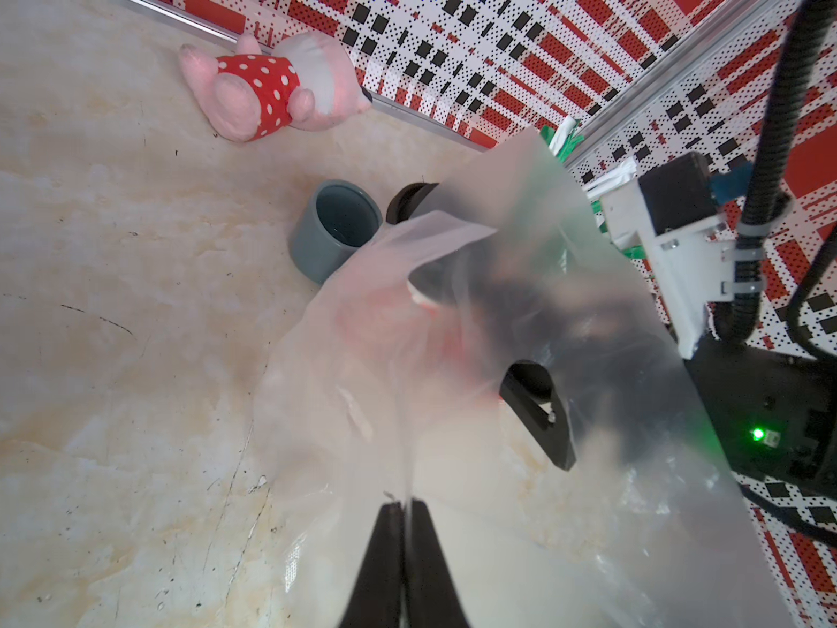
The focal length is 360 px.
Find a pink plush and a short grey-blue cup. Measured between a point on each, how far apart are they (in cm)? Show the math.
Pink plush: pixel (296, 88), depth ~ 37.4 cm
Short grey-blue cup: pixel (339, 221), depth ~ 38.4 cm
Difference in the image plane ~ 13.5 cm
Depth difference = 38.4 - 37.4 = 1.0 cm
Total distance = sqrt(difference in the image plane**2 + depth difference**2) = sqrt(13.5**2 + 1.0**2) = 13.5 cm
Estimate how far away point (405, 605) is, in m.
0.071
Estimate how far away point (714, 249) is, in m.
0.171
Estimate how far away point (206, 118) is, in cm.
37.8
